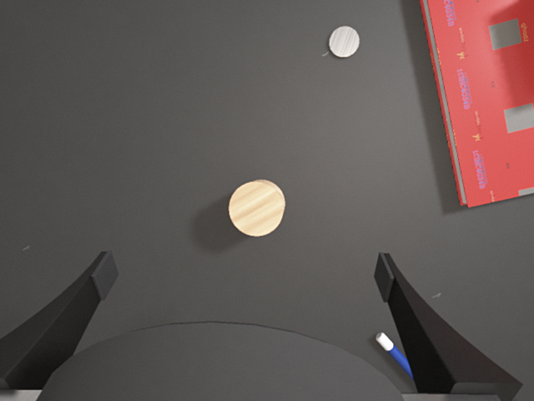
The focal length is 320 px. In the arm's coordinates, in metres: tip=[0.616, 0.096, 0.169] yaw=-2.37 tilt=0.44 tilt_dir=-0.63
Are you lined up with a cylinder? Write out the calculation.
Cylinder: pixel (257, 207)
Going straight down, the gripper lands at: (266, 223)
Gap right in the image ≈ -0.006 m
Gap up in the image ≈ 0.011 m
Image right, in the arm's axes = (cos(yaw), sin(yaw)) = (cos(-2.37), sin(-2.37)) = (-0.717, -0.697)
Image up, in the arm's axes = (-sin(yaw), cos(yaw)) = (0.697, -0.717)
Move = gap right × image right + gap up × image up = -0.006 × (-0.717, -0.697) + 0.011 × (0.697, -0.717) = (0.012, -0.004) m
Target = tip + move = (0.616, 0.096) + (0.012, -0.004) = (0.628, 0.092) m
Length of the move = √(0.012² + (-0.004)²) = 0.013 m
Lined up (within 0.02 m)? 0.013 < 0.02, so yes
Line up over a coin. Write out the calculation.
Coin: pixel (344, 42)
Going straight down, the gripper lands at: (266, 223)
Gap right in the image ≈ 0.053 m
Gap up in the image ≈ 0.126 m
Image right, in the arm's axes = (cos(yaw), sin(yaw)) = (cos(-2.37), sin(-2.37)) = (-0.717, -0.697)
Image up, in the arm's axes = (-sin(yaw), cos(yaw)) = (0.697, -0.717)
Move = gap right × image right + gap up × image up = 0.053 × (-0.717, -0.697) + 0.126 × (0.697, -0.717) = (0.050, -0.127) m
Target = tip + move = (0.616, 0.096) + (0.050, -0.127) = (0.666, -0.031) m
Length of the move = √(0.050² + (-0.127)²) = 0.136 m
Lined up already (within 0.02 m)? 0.136 ≥ 0.02, so no
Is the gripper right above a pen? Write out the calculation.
Pen: pixel (394, 352)
Going straight down, the gripper lands at: (266, 223)
Gap right in the image ≈ 0.095 m
Gap up in the image ≈ -0.101 m
Image right, in the arm's axes = (cos(yaw), sin(yaw)) = (cos(-2.37), sin(-2.37)) = (-0.717, -0.697)
Image up, in the arm's axes = (-sin(yaw), cos(yaw)) = (0.697, -0.717)
Move = gap right × image right + gap up × image up = 0.095 × (-0.717, -0.697) + (-0.101) × (0.697, -0.717) = (-0.139, 0.006) m
Target = tip + move = (0.616, 0.096) + (-0.139, 0.006) = (0.477, 0.102) m
Length of the move = √((-0.139)² + 0.006²) = 0.139 m
Lined up (within 0.02 m)? 0.139 ≥ 0.02, so no
